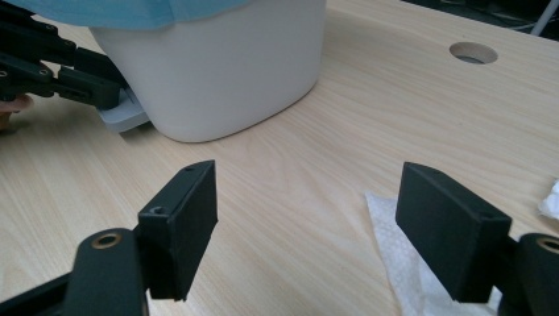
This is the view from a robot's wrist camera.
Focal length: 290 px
Prompt: For the spot at pixel 177,256 and the tabletop at 317,183, which is farther from the camera?
Response: The tabletop at 317,183.

Prompt: how far away is the spot at pixel 48,178 from the camera in this shot
(in millimetres)
Response: 229 millimetres.

Prompt: What's the additional depth of the spot at pixel 273,57 compared with the tissue at 396,262, in millimetres?
Response: 48 millimetres.

